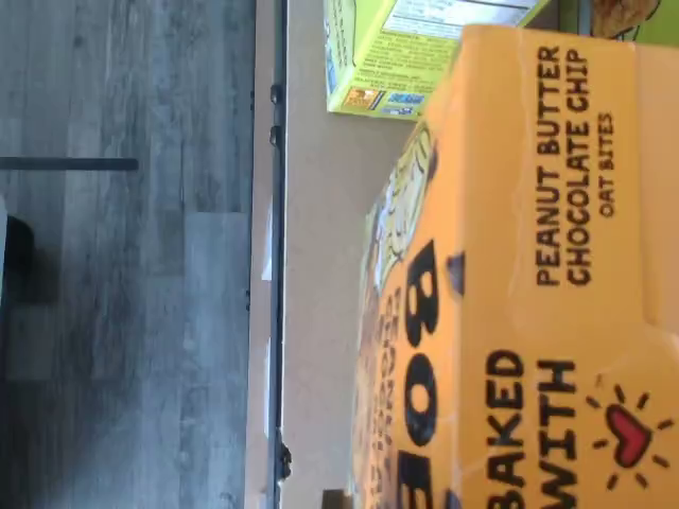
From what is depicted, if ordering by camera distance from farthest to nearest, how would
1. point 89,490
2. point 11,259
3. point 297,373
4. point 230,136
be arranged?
point 230,136 → point 89,490 → point 11,259 → point 297,373

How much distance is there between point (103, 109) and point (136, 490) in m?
0.560

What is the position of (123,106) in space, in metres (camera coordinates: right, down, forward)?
(-0.344, -0.244, 0.984)

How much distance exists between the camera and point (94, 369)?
0.910 metres

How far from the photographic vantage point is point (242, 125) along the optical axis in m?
1.007

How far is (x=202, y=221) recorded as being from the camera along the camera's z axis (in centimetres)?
97.1

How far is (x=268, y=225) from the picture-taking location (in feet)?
2.781

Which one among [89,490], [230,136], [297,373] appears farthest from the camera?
[230,136]

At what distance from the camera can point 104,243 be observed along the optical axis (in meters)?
0.942

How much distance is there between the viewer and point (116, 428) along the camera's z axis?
0.900 meters

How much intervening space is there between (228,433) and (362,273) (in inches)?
28.55

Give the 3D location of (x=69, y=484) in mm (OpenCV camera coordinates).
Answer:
(-381, 297, 879)

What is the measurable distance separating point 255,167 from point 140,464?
449mm

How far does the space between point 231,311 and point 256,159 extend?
0.746ft

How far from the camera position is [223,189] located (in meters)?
0.985

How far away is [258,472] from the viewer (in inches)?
33.35

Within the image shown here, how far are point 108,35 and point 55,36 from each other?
0.258 feet

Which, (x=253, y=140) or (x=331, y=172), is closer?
(x=331, y=172)

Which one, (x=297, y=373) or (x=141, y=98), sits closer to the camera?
(x=297, y=373)

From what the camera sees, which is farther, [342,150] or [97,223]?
[97,223]

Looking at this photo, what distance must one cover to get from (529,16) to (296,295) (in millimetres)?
133

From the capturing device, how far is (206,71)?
3.325 ft

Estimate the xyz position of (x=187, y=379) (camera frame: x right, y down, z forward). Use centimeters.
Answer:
(-23.3, 16.3, 92.5)
